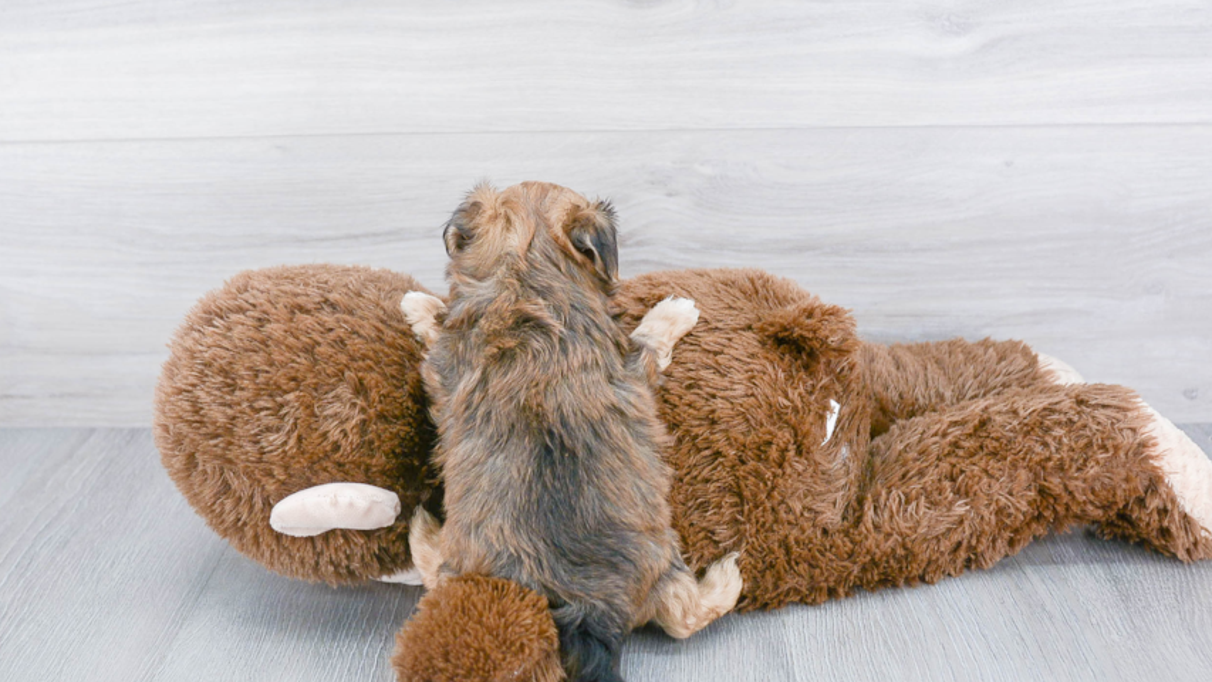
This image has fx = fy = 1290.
> How far from the camera would you say the brown pom-pom at [480, 654] is?
Approx. 59.2 cm
> The plush toy at [735, 453] and the brown pom-pom at [480, 654]: distance?
Approx. 17.6 cm
> Find the distance between the plush toy at [735, 453] and the camera.
Approx. 67.6 cm
> Compared with point [723, 76], is point [644, 496] closer to the camera? Reply YES or NO.
YES
